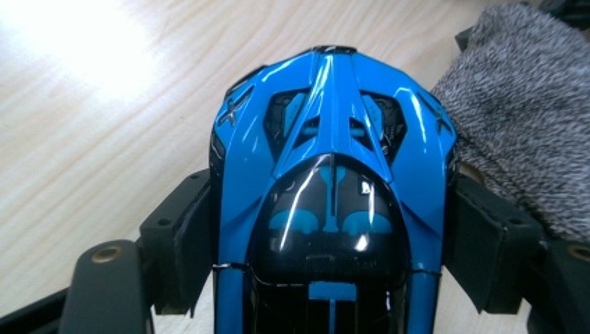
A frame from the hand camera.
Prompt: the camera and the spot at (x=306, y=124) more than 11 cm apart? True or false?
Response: false

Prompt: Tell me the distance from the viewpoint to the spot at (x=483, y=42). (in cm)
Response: 16.1 cm

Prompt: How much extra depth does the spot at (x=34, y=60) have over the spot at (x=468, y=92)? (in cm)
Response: 4.7 cm

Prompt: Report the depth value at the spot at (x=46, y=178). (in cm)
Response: 15.9 cm

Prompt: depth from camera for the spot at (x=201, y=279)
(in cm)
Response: 7.8 cm

